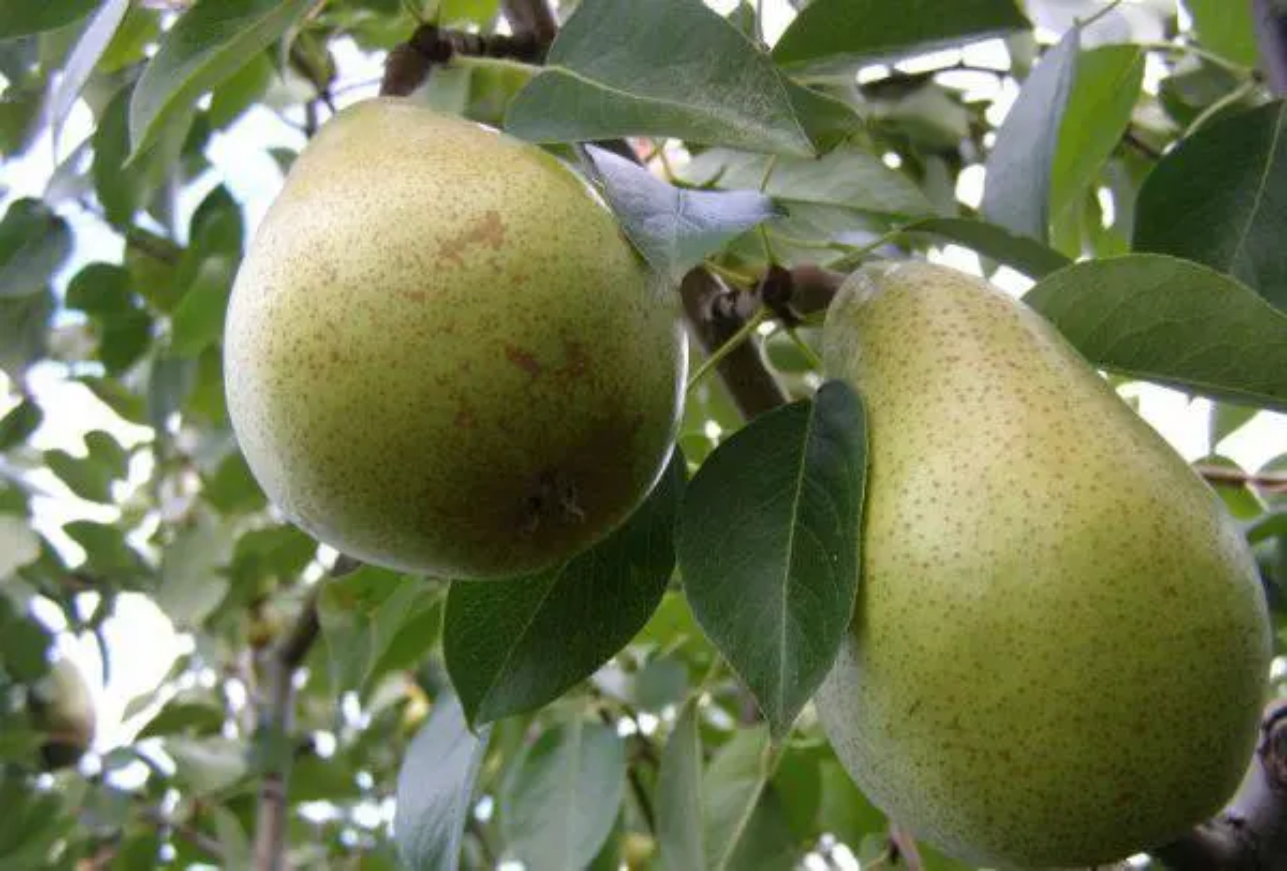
Where along the depth axis is the green pear seen at [449, 348], counting from the camera (millimeters)? No need to be exact. Format: JSON -> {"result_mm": 341}
Quick one: depth of the green leaf seen at [779, 545] (millimeters)? No need to be exact. Format: JSON -> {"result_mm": 367}
dist the green leaf seen at [779, 545] to the green pear seen at [449, 348] (millimeters)? No need to be exact. Format: JSON -> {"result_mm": 66}
Point [1043, 747] and point [434, 256]: distance (millimeters)? No need to be exact. Format: JSON -> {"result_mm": 121}
From the camera, how far is point [1043, 747] (millimeters)? No need to be exact. Format: JSON -> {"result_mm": 339}
